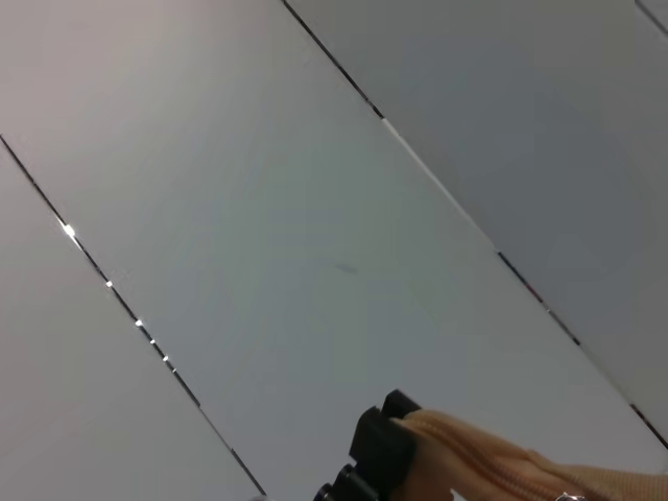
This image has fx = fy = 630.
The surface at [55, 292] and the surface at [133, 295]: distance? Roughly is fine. 93 mm
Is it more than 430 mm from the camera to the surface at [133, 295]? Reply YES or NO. YES
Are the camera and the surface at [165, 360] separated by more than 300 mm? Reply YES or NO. YES
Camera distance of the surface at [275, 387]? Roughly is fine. 773 mm
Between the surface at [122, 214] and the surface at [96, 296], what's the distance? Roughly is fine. 111 mm
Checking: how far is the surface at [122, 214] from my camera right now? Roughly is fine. 823 mm
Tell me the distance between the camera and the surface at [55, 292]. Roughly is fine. 788 mm
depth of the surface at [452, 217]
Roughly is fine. 854 mm
